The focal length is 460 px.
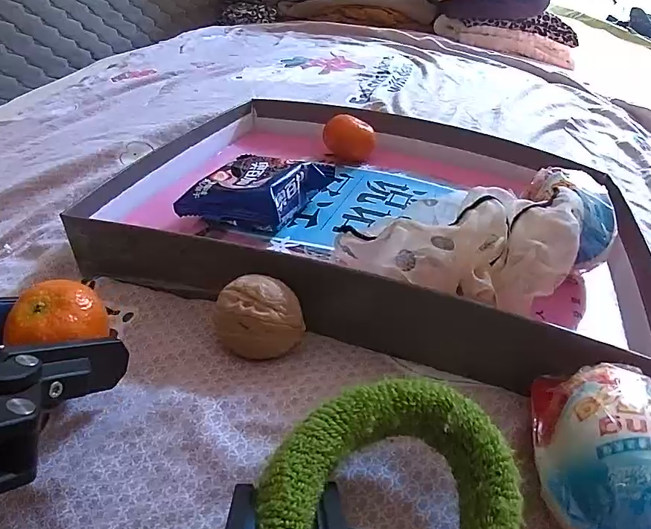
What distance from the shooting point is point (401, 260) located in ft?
0.544

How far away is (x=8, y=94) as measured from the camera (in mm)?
644

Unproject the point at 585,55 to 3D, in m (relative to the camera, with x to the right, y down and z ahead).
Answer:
(0.798, -0.704, 1.156)

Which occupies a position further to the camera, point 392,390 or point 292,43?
point 292,43

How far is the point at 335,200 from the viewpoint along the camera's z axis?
0.279m

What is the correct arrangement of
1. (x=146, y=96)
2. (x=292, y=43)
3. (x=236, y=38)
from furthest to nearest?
1. (x=236, y=38)
2. (x=292, y=43)
3. (x=146, y=96)

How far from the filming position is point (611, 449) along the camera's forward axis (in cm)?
9.7

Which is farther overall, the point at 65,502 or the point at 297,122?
the point at 297,122

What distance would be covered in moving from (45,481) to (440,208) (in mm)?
200

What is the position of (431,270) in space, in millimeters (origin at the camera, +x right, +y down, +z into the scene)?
(38, 1, 162)

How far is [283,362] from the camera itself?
171 mm

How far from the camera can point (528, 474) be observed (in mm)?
130

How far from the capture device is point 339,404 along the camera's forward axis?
11.9cm

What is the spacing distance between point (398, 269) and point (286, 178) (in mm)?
103

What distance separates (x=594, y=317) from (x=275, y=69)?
1.635 ft

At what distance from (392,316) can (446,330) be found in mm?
21

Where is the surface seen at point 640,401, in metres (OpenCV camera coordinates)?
(0.092, 0.032, 0.105)

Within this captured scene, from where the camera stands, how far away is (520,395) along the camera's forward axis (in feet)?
0.532

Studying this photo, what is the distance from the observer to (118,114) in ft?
1.457

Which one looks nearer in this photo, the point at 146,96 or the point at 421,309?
the point at 421,309

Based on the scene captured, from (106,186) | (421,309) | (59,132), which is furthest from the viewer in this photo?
(59,132)

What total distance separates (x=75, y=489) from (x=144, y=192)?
0.199 metres

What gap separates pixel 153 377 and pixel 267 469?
0.078 meters
